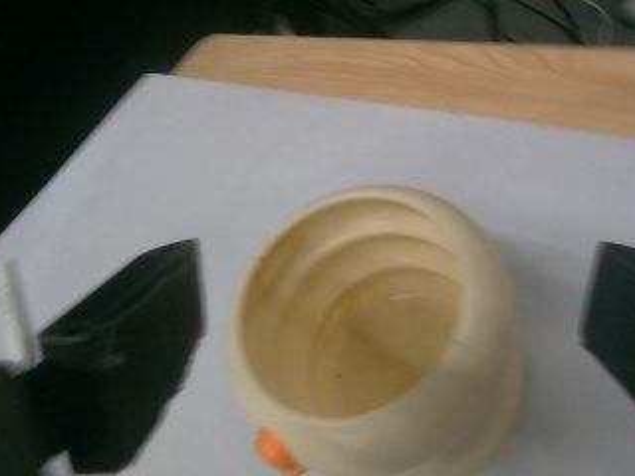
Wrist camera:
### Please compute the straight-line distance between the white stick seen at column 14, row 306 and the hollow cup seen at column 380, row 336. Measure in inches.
12.8 in

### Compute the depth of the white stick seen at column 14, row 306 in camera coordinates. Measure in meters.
0.379 m

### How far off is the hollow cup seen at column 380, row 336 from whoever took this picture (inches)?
8.9 in

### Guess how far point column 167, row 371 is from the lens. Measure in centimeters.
7.9 cm

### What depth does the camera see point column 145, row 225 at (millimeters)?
374 mm

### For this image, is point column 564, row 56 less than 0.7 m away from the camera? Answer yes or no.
yes

